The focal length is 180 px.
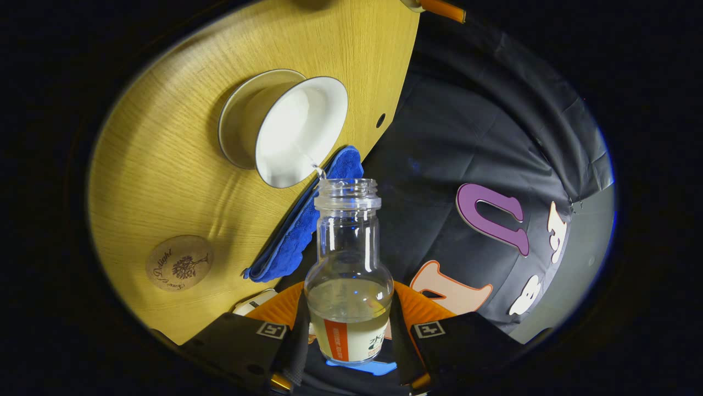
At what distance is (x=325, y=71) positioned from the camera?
15.8cm

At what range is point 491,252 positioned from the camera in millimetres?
432

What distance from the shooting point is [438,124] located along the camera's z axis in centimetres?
47.3

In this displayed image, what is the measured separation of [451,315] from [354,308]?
0.059 m

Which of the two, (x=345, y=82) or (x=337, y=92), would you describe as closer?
(x=337, y=92)

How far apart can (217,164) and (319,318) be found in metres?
0.180

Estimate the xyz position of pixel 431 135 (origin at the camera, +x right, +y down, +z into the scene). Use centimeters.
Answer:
(25.9, -24.7, 48.6)

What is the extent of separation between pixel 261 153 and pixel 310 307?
0.400 feet

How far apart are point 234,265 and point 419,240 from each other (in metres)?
0.495

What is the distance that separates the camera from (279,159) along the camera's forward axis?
0.131 metres

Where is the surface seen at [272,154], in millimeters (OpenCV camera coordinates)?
(-61, -42, 121)

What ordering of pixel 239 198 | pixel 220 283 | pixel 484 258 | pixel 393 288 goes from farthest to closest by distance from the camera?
pixel 484 258 > pixel 220 283 > pixel 239 198 > pixel 393 288

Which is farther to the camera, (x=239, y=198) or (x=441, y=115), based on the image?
(x=441, y=115)

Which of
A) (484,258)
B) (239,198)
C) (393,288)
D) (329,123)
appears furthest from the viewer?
(484,258)

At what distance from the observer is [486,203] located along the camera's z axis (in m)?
0.445

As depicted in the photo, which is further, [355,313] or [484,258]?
[484,258]

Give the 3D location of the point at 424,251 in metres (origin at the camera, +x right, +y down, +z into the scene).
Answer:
(0.224, 0.169, 0.486)

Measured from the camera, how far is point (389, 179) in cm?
54.4

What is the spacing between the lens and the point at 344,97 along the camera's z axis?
5.24 inches

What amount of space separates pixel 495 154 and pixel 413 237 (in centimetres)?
42.9

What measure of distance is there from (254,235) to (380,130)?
1.615 feet

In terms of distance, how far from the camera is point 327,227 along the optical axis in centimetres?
9.8

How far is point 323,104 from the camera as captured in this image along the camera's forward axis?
0.131 m
